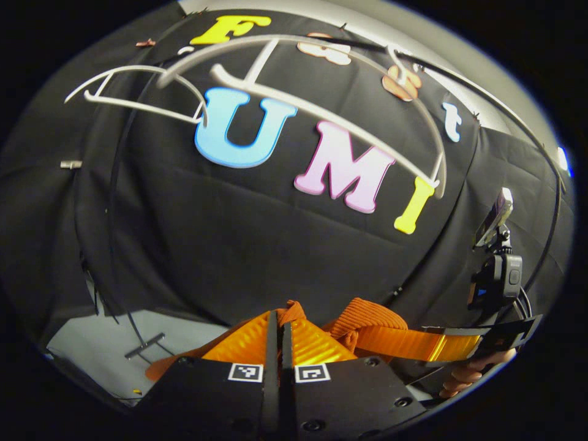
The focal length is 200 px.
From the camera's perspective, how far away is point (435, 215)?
2.736ft

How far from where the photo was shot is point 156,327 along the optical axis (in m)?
0.76

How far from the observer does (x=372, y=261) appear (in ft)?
2.80

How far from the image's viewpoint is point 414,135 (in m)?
0.67

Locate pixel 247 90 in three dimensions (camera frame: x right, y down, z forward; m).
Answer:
(-0.147, -0.511, 0.519)

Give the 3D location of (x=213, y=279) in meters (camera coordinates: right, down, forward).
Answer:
(-0.341, 0.287, 0.750)

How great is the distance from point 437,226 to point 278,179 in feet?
2.95

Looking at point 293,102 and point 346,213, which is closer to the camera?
point 293,102

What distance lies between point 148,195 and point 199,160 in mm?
253

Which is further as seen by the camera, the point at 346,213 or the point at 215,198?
the point at 346,213

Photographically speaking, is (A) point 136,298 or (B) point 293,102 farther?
(A) point 136,298

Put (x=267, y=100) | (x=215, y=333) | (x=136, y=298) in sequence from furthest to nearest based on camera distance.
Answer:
(x=215, y=333) > (x=136, y=298) > (x=267, y=100)

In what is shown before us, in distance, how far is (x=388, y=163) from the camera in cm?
68.2

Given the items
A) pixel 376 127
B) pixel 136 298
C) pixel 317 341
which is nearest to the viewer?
pixel 317 341

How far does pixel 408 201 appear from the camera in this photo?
76.6cm

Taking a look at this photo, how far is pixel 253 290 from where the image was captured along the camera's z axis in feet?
2.63

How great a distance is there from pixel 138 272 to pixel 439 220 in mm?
1564

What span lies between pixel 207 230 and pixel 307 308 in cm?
65.6

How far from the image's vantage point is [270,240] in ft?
2.36

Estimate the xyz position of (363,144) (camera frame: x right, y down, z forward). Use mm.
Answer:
(263, -319, 648)

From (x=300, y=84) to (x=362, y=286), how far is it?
1066 mm

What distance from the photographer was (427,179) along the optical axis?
753 millimetres
